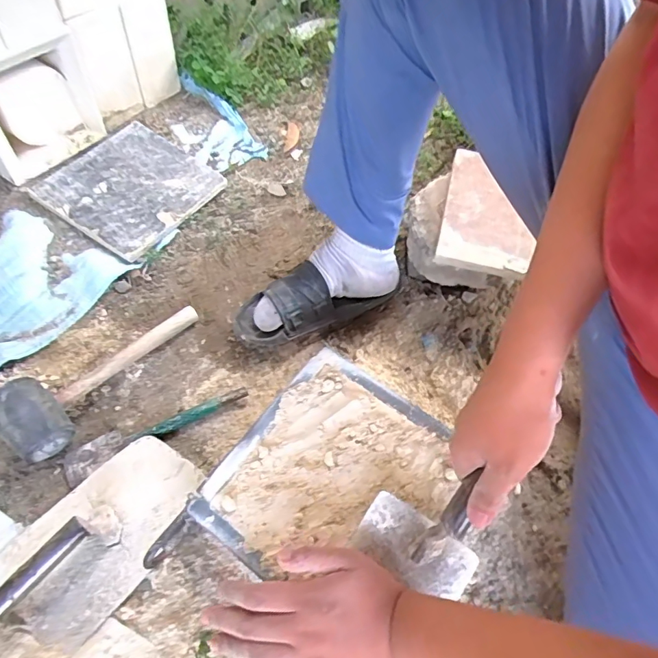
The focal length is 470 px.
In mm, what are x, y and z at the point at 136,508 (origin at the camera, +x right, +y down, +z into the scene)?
(-231, 215, 566)

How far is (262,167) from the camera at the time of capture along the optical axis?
3.090 ft

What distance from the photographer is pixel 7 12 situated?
2.176 ft

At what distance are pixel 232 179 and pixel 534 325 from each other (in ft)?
2.37

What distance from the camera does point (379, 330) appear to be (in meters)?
0.74

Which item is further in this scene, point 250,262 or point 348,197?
point 250,262

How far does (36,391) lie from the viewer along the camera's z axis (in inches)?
23.09

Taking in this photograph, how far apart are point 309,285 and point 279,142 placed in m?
0.46

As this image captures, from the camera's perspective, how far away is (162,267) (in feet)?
2.58

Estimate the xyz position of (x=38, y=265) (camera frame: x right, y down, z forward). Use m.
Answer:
(-0.457, -0.100, 0.742)

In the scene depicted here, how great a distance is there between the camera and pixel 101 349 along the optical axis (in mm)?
695

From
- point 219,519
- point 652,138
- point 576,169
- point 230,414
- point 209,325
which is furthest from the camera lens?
point 209,325

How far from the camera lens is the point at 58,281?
2.422 ft

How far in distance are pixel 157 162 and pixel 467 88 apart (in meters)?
0.60

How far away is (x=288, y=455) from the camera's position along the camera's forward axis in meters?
0.50

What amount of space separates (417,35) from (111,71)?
2.046ft

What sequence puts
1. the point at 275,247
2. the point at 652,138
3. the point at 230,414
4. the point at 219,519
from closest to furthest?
1. the point at 652,138
2. the point at 219,519
3. the point at 230,414
4. the point at 275,247

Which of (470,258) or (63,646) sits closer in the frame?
(63,646)

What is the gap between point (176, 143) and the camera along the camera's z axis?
0.92 m

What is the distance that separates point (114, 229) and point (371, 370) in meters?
0.48

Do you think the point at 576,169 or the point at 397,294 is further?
the point at 397,294

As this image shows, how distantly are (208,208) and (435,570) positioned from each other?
0.69 metres

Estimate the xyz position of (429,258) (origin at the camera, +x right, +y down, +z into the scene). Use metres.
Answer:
(0.151, -0.107, 0.709)
